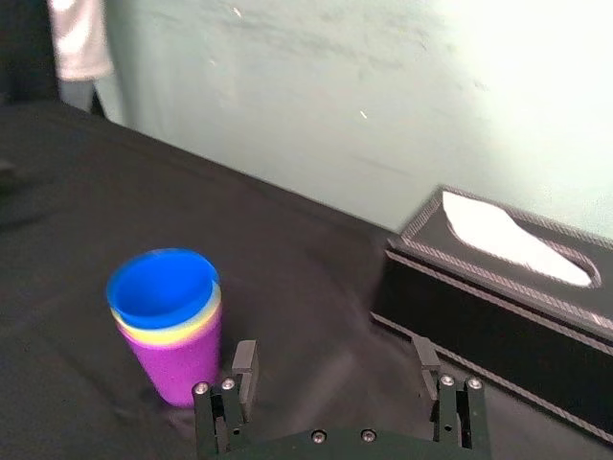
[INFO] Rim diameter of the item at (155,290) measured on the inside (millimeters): 56
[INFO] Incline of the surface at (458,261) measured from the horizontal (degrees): 1
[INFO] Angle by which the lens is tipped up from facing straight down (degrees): 54
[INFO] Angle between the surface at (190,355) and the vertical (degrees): 6
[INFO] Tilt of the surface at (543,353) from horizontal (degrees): 89
